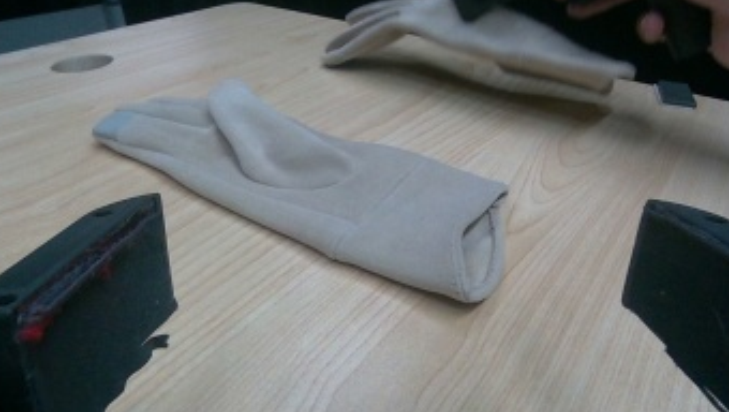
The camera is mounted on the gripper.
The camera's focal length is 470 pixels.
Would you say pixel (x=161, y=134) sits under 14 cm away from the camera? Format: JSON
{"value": false}
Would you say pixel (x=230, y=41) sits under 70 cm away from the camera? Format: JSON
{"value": true}
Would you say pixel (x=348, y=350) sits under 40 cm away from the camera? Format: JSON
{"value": true}
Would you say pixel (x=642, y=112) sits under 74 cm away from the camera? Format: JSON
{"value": true}
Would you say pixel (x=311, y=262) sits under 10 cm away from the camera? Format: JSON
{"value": false}
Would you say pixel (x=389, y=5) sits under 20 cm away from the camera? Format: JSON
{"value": false}
